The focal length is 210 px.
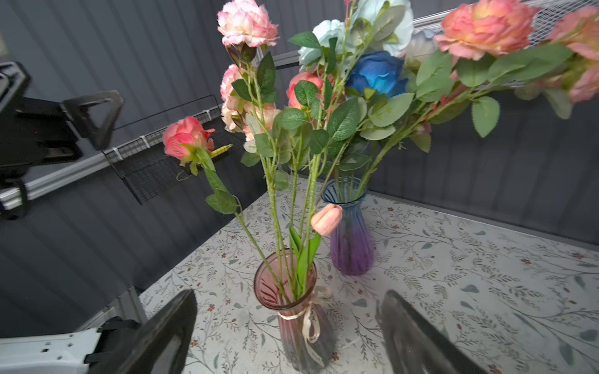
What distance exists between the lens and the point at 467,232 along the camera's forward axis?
542 millimetres

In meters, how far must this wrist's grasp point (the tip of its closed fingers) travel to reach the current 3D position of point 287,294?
0.29

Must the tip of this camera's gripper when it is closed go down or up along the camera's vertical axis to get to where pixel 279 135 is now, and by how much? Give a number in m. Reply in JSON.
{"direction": "up", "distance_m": 0.117}

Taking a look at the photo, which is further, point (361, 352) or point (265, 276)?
point (361, 352)

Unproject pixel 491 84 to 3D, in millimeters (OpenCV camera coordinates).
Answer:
(201, -90, 206)

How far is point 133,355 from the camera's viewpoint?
0.199ft

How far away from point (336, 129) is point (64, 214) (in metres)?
0.71

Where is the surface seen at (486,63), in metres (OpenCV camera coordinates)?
(0.197, -0.110, 0.207)

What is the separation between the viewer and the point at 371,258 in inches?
20.20

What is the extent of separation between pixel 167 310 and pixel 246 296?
1.757ft

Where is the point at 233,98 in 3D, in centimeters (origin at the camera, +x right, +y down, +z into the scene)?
(-8.3, -11.8, 31.7)

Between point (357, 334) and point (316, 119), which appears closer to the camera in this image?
point (316, 119)

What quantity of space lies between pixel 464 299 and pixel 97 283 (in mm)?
942

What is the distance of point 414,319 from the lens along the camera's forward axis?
0.07m

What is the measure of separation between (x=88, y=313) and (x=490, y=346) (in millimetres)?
974

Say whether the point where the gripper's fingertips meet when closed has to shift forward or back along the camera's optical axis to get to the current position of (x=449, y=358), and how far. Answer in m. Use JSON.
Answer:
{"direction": "back", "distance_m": 0.037}

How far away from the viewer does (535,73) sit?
0.18 m

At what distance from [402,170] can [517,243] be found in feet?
0.99

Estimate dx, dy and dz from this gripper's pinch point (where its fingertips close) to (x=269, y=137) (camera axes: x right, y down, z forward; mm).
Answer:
(-27, -111, 213)

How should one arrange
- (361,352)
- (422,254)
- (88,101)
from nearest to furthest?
(88,101)
(361,352)
(422,254)

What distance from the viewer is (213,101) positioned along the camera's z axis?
75.8 cm

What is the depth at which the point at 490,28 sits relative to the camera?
0.18 meters

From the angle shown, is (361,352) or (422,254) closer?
(361,352)

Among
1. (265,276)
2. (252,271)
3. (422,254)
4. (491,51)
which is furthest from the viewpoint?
(252,271)

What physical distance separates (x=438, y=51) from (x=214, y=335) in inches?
24.97

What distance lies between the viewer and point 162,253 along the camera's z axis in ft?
2.40

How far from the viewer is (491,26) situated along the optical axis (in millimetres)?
178
